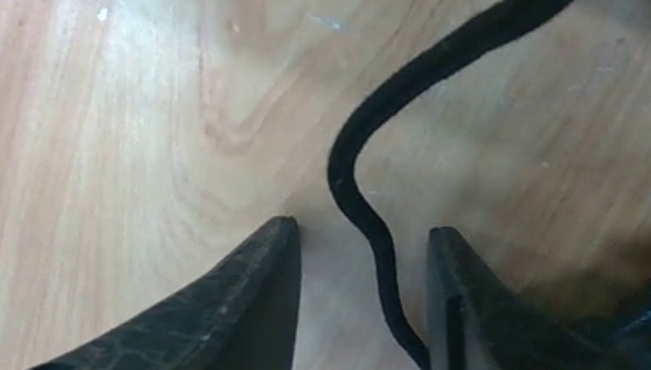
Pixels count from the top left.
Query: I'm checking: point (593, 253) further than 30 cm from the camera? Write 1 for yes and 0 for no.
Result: 0
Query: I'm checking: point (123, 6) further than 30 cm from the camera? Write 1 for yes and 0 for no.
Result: 0
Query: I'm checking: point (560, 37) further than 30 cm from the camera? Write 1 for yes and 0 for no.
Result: 0
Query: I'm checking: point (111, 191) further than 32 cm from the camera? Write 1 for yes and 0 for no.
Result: 0
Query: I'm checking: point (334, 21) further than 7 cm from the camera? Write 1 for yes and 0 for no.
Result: 1
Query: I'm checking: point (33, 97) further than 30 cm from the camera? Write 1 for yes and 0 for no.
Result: 0
